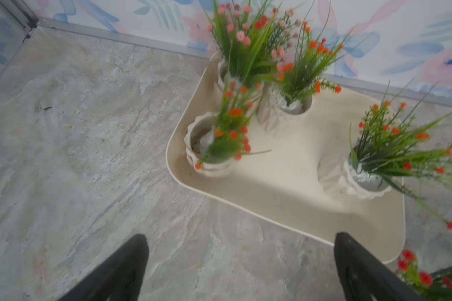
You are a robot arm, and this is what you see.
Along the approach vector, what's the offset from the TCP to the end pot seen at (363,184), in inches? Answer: Around 6.9 in.
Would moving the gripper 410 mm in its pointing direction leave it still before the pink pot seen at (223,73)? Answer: No.
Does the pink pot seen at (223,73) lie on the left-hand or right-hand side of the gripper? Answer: Left.
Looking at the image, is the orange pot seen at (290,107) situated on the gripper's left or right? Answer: Right.
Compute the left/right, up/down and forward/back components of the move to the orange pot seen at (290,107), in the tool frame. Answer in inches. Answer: 3.3 in to the right, 1.1 in down, 10.0 in forward.
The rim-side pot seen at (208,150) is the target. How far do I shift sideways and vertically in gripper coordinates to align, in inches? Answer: 1.9 in to the left, 2.4 in down.
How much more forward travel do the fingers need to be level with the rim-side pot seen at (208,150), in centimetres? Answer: Around 17.4 cm.
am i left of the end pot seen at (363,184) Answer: Yes.
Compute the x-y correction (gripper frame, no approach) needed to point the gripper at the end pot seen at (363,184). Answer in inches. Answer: 7.7 in to the right, 4.8 in down.
